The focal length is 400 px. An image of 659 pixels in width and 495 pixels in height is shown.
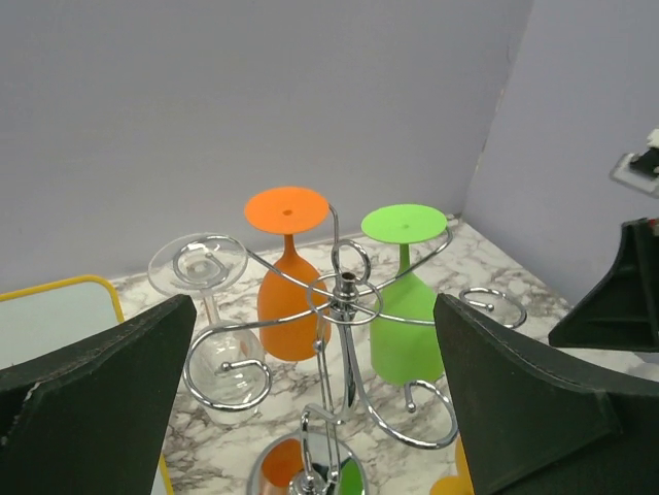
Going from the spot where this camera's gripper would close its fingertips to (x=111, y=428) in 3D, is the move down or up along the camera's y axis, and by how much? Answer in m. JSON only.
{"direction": "down", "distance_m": 0.022}

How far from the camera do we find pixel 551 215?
35.07 inches

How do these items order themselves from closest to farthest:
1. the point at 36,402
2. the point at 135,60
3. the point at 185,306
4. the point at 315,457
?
the point at 36,402 < the point at 185,306 < the point at 315,457 < the point at 135,60

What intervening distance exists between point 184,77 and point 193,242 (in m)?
0.412

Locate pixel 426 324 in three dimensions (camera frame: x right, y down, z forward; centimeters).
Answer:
(8.1, 6.2, 35.0)

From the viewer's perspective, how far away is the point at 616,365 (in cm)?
71.5

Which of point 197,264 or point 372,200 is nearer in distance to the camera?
point 197,264

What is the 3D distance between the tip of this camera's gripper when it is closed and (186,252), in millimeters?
179

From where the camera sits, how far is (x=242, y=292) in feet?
2.486

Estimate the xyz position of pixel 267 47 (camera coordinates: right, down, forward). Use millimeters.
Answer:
(-104, -322, 631)

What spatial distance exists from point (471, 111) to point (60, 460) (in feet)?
3.239

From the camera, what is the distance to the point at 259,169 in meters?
0.756

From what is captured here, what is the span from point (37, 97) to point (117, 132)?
0.103 m

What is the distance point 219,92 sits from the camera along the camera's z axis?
2.100ft

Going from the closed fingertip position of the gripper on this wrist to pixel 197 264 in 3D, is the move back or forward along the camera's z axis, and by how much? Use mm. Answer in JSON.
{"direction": "forward", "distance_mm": 142}

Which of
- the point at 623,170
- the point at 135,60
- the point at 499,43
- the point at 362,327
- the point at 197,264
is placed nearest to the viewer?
the point at 197,264

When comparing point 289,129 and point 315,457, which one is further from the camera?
point 289,129

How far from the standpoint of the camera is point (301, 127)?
742 millimetres

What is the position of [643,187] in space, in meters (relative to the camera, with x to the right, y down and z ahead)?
(0.254, -0.053, 0.327)

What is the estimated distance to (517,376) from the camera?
8.5cm

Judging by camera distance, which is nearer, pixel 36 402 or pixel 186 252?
pixel 36 402

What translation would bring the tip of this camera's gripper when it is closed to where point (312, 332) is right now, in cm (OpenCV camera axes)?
(-1.6, 7.0, 29.9)

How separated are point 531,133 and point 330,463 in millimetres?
796

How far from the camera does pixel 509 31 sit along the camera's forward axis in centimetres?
83.5

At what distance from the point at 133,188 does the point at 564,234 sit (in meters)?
0.863

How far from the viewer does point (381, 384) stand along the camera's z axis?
0.624 meters

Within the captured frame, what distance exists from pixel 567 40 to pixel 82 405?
3.179ft
